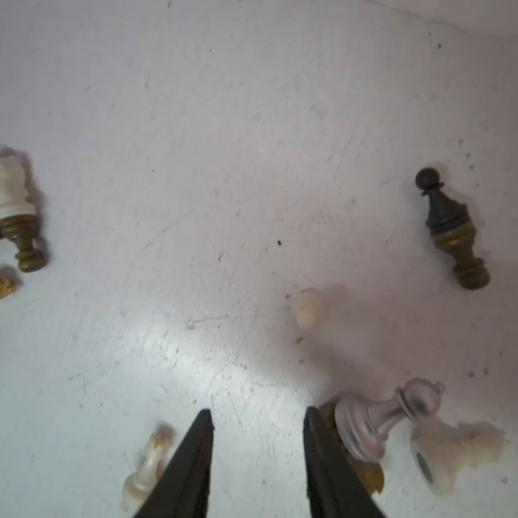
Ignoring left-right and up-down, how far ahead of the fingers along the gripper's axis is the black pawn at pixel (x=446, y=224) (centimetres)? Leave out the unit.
4.9
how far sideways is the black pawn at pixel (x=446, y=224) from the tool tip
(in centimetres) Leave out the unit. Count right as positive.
+7.5
